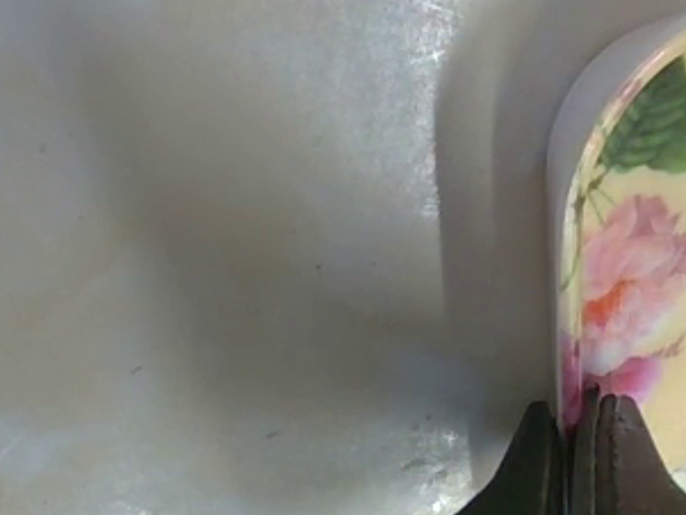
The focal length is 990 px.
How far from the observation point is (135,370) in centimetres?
12.0

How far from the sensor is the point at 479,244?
128 millimetres

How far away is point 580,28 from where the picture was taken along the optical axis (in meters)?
0.118

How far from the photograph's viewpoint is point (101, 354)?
0.118m

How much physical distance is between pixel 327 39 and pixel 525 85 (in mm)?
26

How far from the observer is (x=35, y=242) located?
4.32 inches

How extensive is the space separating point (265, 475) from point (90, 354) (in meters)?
0.030

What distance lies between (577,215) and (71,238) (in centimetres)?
5.7

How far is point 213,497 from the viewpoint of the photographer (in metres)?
0.133

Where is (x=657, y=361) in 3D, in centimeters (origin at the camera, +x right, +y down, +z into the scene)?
(4.8, 1.6, 14.7)

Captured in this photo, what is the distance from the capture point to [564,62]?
0.392ft

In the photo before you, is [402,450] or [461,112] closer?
[461,112]

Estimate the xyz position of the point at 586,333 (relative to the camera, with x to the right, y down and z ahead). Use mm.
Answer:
(35, 11, 138)

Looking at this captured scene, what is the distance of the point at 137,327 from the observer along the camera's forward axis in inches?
4.65

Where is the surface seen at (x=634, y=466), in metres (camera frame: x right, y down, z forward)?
(0.033, 0.024, 0.108)

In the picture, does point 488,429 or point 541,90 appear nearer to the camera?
point 541,90

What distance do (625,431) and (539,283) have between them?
2.4 centimetres

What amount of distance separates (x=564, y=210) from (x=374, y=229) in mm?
23

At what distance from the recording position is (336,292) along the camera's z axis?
4.90 inches

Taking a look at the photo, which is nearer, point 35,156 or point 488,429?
point 35,156
